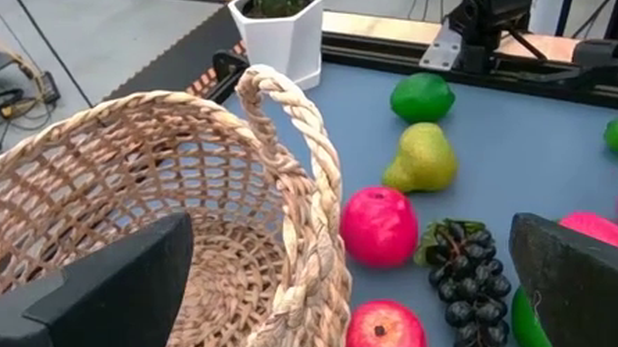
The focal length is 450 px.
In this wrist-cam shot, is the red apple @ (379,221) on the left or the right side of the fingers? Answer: right
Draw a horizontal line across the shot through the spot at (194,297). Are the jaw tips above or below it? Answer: above
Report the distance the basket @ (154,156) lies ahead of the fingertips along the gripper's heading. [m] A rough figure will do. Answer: 0.33 meters
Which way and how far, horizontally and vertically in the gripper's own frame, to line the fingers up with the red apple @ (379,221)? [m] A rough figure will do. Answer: 0.06 meters to the right, 0.15 meters down
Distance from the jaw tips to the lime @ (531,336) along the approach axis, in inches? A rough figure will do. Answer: 8 inches
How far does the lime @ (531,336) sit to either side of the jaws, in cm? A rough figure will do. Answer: 17 centimeters to the right
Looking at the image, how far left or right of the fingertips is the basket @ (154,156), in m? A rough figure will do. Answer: 0.17 meters to the left
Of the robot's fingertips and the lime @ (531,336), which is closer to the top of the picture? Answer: the robot's fingertips
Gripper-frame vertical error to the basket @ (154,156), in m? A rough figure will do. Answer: 0.09 meters down
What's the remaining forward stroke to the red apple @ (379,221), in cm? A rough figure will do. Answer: 30 centimeters
